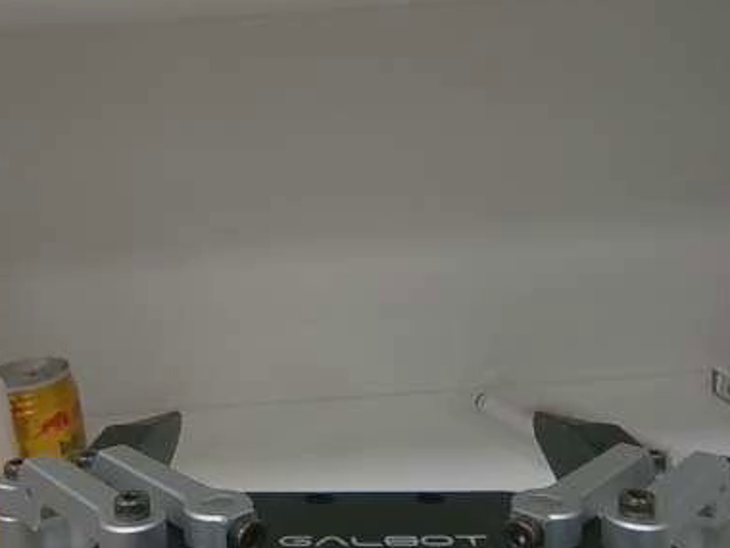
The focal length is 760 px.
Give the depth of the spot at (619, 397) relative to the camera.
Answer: about 65.2 cm
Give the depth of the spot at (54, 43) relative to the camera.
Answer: about 57.4 cm
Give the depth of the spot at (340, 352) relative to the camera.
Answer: about 66.1 cm
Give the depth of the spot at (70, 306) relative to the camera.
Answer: about 63.0 cm
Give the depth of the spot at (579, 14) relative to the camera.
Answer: about 60.0 cm
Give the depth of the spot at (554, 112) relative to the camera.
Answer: about 61.9 cm
